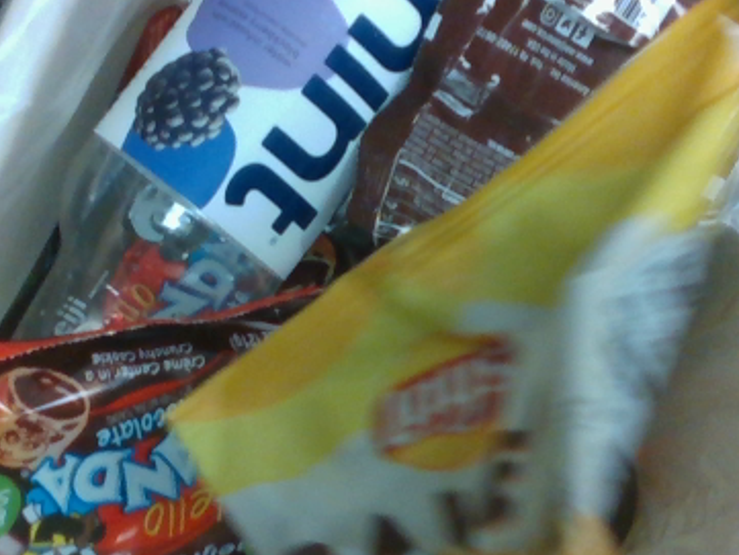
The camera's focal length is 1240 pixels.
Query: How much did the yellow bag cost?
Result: I can't tell its price from the photo.
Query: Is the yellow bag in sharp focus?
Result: No, it's blurry
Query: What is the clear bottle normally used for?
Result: Holding a drink
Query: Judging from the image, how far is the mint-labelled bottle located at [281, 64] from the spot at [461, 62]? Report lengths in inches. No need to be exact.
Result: ~2 inches
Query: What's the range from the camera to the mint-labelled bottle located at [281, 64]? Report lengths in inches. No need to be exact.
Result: ~14 inches
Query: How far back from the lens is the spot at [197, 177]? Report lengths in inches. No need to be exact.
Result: ~14 inches
